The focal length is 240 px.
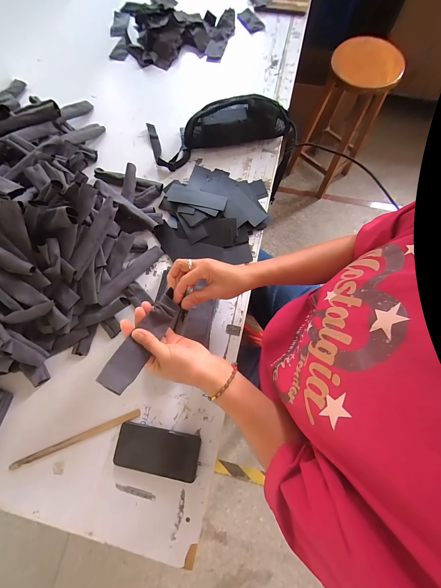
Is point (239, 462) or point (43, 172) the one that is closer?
point (43, 172)

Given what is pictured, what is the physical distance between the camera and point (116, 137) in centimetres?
72.8

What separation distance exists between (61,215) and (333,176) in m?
1.51

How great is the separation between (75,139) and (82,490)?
2.770ft

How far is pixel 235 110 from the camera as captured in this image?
2.064 ft

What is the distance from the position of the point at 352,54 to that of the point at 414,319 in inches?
53.11

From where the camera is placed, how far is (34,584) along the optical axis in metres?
1.08

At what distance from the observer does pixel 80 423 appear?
1.636 ft

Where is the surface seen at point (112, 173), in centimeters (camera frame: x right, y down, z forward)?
(-29.5, -33.0, 65.4)

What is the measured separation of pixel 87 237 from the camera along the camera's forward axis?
50.0cm

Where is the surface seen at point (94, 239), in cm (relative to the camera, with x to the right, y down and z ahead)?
(-26.5, -11.5, 50.6)

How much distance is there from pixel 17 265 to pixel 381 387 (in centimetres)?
57.6

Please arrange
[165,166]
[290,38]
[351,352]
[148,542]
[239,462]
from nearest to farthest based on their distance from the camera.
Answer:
[351,352] → [148,542] → [165,166] → [290,38] → [239,462]

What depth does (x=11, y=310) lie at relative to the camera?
468mm

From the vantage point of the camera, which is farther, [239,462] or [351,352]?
[239,462]

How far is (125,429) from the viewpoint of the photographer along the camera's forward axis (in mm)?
488

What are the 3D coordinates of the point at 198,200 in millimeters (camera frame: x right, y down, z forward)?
(-57, -238, 610)

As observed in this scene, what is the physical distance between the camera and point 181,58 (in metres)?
0.79

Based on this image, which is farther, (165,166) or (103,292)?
(165,166)

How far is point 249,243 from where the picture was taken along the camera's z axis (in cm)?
60.2

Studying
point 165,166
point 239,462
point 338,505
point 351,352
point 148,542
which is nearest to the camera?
point 338,505

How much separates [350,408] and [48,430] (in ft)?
1.89

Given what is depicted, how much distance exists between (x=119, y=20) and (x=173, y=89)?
0.32 m
